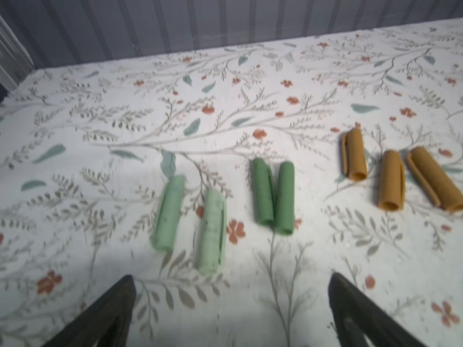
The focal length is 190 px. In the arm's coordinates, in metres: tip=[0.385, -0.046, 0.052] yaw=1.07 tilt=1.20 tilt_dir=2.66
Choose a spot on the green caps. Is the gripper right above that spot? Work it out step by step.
Green caps: at (285, 195)
Where the gripper would land: (233, 298)
Error right in the picture ≈ 0.040 m
Error up in the picture ≈ 0.058 m
Picture right, in the arm's axes = (cos(yaw), sin(yaw)) = (cos(1.07), sin(1.07)) = (0.480, 0.877)
Picture up, in the arm's axes = (-sin(yaw), cos(yaw)) = (-0.877, 0.480)
Move = error right × picture right + error up × picture up = 0.040 × (0.480, 0.877) + 0.058 × (-0.877, 0.480) = (-0.032, 0.063) m
New position = tip + move = (0.385, -0.046) + (-0.032, 0.063) = (0.353, 0.017) m
Length of the move = √((-0.032)² + 0.063²) = 0.071 m
Lined up (within 0.02 m)? 0.071 ≥ 0.02, so no
